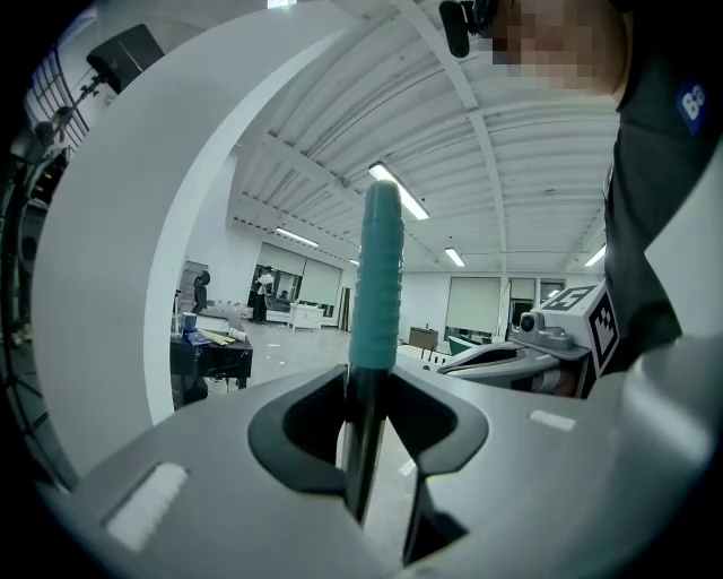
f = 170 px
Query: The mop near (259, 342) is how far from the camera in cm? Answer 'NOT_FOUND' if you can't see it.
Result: NOT_FOUND
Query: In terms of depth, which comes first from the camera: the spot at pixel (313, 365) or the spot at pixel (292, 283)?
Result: the spot at pixel (313, 365)
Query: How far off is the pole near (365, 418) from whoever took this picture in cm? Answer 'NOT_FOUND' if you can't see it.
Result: about 8 centimetres
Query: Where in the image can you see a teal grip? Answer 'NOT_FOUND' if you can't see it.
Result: (376, 271)
